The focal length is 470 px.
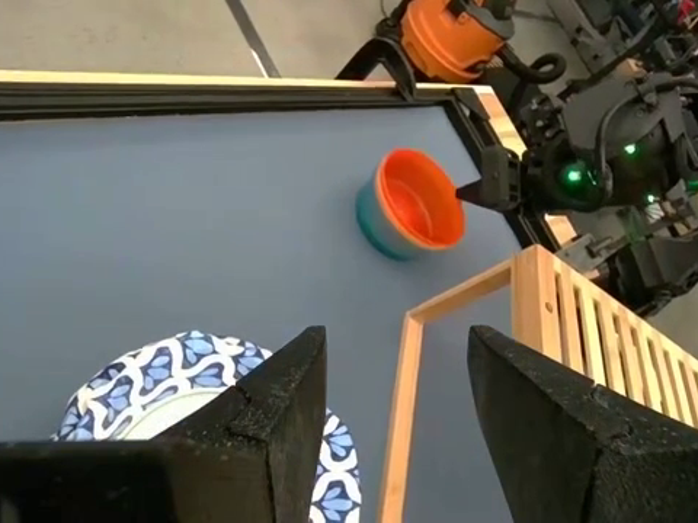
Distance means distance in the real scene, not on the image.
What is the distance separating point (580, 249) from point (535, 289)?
1.556ft

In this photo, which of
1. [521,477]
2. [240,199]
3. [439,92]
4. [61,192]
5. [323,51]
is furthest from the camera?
[323,51]

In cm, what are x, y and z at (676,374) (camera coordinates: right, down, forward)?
(30.6, 10.5, 42.9)

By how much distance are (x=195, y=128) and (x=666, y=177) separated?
16.39 inches

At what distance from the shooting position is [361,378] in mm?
436

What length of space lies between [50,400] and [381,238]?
0.327 metres

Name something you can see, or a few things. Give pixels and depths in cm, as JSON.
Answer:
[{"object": "teal bowl", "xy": [374, 230], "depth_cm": 50.8}]

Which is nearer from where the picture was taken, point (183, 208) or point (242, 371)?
point (242, 371)

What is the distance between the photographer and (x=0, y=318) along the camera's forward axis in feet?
0.982

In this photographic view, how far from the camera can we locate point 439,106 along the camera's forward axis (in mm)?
731

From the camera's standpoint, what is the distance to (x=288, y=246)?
454 mm

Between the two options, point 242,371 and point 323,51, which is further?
point 323,51

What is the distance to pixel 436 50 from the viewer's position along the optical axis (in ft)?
7.713

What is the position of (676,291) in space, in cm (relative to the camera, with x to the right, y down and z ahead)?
(40.6, 3.7, 57.1)

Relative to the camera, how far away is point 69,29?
1.431 m

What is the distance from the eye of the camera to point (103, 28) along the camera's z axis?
4.937 ft

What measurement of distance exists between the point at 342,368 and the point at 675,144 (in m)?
0.328

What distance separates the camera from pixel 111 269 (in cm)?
35.1
